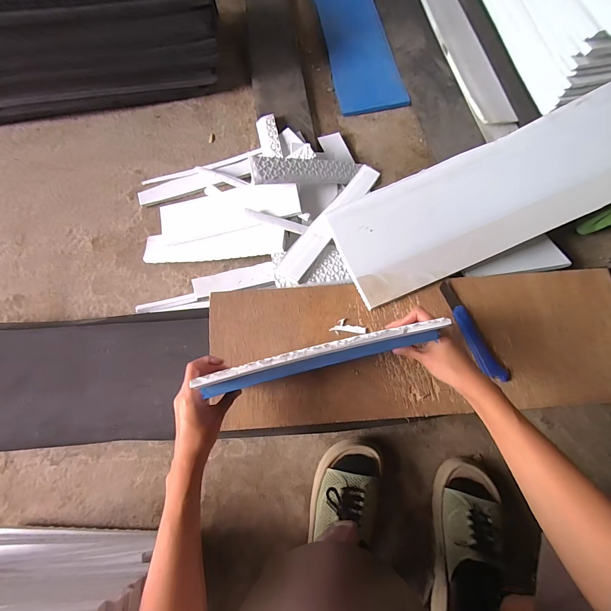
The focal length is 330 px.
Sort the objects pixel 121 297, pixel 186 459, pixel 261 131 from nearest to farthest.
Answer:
pixel 186 459 → pixel 121 297 → pixel 261 131

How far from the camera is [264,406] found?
0.51 meters

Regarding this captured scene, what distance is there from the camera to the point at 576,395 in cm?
52.0

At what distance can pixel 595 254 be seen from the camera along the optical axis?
2.189 ft

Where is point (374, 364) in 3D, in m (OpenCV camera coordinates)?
(0.111, 0.095, 0.530)

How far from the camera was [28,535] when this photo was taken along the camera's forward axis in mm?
495

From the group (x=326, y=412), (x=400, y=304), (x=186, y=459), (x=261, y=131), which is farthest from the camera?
(x=261, y=131)

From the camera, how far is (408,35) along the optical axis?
842 mm

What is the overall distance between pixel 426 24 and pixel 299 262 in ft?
2.48

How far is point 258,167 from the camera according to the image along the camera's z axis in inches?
23.27

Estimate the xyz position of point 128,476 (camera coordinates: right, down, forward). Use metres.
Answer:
(-0.297, 0.287, 0.549)

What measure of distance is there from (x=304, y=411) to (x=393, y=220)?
1.184 ft

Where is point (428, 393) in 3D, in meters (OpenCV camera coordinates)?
(0.194, 0.139, 0.516)

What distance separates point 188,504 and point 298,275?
36.8 centimetres

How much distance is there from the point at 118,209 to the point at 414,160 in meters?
0.65

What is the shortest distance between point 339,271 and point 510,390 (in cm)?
33.7

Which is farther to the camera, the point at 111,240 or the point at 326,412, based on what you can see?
the point at 111,240

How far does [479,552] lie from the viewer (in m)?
0.45

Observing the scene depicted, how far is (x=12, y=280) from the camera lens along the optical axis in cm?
63.9

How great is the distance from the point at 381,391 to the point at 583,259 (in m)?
0.53

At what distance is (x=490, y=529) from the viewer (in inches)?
18.55

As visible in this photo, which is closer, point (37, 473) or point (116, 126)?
point (37, 473)
